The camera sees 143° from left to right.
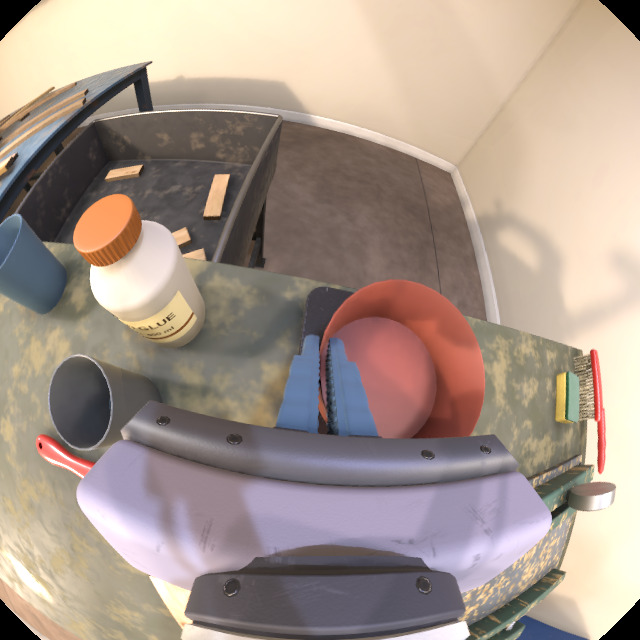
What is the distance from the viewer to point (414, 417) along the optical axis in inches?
9.40

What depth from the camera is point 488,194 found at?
1.431 meters

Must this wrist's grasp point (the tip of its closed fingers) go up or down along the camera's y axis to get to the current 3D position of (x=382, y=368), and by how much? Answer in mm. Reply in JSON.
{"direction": "down", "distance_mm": 24}

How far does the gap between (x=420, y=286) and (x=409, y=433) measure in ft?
0.481

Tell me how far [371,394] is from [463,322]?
113mm

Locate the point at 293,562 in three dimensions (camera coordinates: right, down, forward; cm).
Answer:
(-0.5, 4.2, 3.0)

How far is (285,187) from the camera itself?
53.79 inches

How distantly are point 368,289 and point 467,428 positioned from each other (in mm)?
152

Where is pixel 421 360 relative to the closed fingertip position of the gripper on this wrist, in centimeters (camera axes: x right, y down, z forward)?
(10.9, 2.0, 5.5)

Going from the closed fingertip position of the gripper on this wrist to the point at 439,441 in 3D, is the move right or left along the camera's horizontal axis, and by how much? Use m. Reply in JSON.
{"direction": "right", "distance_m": 0.038}

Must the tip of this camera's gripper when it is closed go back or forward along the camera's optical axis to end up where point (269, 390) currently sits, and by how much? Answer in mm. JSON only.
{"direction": "forward", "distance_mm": 31}

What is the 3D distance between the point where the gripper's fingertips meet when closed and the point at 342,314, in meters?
0.034

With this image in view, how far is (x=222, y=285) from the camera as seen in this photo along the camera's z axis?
0.262 metres

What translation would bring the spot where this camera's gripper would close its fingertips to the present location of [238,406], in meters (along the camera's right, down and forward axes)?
(-0.080, 0.058, 0.019)

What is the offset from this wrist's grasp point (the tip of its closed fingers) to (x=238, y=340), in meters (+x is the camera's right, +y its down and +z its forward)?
(-0.084, -0.004, 0.040)

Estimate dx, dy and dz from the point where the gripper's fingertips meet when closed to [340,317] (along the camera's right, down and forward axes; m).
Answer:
(0.015, -0.027, 0.006)

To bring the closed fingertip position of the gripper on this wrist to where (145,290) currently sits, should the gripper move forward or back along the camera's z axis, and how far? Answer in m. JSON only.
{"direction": "back", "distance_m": 0.077}

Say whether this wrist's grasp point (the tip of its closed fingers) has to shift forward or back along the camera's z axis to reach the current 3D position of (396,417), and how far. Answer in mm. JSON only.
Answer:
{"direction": "forward", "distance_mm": 28}

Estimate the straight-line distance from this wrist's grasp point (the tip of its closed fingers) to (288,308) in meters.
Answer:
0.081

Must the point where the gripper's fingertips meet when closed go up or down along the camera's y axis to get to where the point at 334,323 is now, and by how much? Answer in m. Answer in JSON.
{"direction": "up", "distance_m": 0.022}
